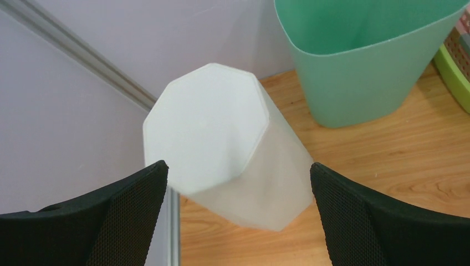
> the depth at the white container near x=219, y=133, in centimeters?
25.8 cm
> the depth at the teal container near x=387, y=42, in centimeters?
26.4 cm
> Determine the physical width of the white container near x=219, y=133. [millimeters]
138 mm
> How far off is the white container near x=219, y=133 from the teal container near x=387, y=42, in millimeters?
212 mm
